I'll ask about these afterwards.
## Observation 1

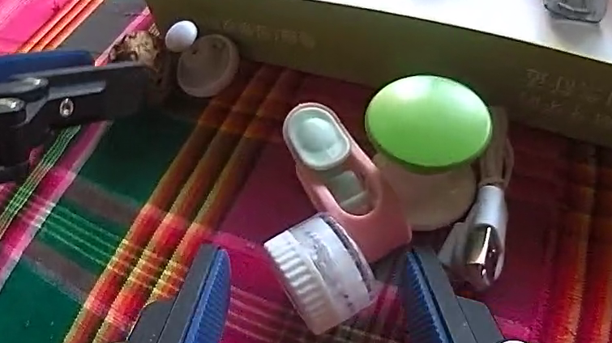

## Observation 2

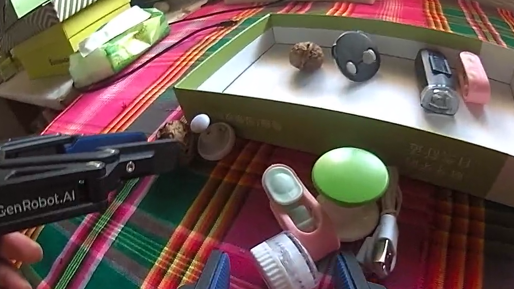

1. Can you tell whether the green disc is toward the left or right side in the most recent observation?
right
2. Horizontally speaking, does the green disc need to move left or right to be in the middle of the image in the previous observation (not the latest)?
left
